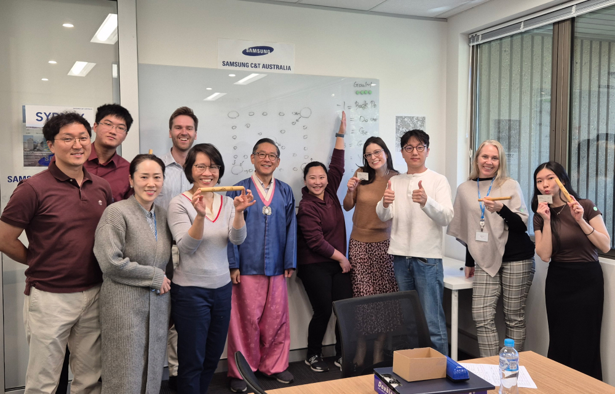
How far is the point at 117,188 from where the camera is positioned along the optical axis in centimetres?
278

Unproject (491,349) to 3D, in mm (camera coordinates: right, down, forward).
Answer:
(1280, 1061, 3266)

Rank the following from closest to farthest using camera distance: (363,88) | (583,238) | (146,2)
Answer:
(583,238) → (146,2) → (363,88)

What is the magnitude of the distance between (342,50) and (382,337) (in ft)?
9.13

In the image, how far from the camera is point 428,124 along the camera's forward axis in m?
4.38

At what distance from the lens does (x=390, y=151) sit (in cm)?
427

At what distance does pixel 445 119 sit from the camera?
4422 millimetres

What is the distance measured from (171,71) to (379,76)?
1804mm

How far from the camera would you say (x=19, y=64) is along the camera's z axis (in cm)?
319

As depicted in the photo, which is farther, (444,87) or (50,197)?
(444,87)

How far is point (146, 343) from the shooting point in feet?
7.96

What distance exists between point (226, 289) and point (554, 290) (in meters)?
2.07

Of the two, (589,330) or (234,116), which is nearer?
(589,330)

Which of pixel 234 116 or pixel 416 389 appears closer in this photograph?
pixel 416 389

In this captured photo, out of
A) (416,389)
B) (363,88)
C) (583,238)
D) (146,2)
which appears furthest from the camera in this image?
(363,88)

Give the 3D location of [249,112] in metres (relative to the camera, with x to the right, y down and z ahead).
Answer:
(-0.47, -0.68, 3.79)

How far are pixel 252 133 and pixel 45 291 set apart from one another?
199 cm

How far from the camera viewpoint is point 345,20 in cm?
406

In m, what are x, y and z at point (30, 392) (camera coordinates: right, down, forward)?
(-1.34, 0.95, 2.27)

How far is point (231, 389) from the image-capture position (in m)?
3.38

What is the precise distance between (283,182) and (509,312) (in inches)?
74.4

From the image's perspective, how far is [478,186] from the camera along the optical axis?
336 centimetres

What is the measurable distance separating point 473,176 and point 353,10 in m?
1.82
